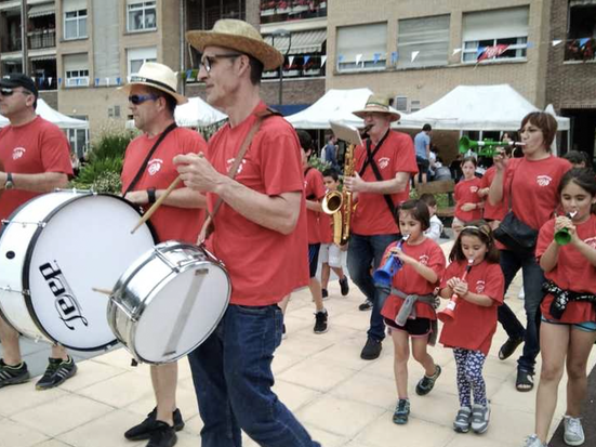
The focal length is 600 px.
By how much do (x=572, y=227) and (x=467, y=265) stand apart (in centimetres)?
99

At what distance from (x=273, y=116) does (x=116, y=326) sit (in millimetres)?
1055

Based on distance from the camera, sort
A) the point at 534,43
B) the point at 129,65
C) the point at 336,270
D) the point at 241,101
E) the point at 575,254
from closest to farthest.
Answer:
the point at 241,101 < the point at 575,254 < the point at 336,270 < the point at 534,43 < the point at 129,65

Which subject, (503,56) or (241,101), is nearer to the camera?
(241,101)

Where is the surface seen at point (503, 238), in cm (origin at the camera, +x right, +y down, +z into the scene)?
(148, 11, 433)

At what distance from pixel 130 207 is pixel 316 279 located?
9.96ft

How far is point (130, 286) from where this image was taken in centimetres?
232

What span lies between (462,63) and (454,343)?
2079 cm

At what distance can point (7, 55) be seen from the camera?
130 ft

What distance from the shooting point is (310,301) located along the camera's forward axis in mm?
6983

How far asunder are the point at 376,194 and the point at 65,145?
7.80 ft

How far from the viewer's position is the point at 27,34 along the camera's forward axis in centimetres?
3844

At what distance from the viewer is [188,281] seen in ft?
7.61

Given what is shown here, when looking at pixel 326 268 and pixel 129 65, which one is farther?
pixel 129 65

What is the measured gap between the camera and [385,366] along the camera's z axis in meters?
4.88

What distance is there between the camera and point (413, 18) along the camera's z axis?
2389 centimetres

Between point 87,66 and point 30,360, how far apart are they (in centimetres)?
3338

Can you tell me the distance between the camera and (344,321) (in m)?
6.17

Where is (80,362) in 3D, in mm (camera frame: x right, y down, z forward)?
(-1738, 1108, 4875)

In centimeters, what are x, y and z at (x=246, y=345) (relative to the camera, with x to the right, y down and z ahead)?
(-21, 49, 243)

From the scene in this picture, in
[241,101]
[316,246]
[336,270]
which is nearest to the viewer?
[241,101]

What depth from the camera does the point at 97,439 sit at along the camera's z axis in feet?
11.9

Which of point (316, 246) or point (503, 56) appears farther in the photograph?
point (503, 56)
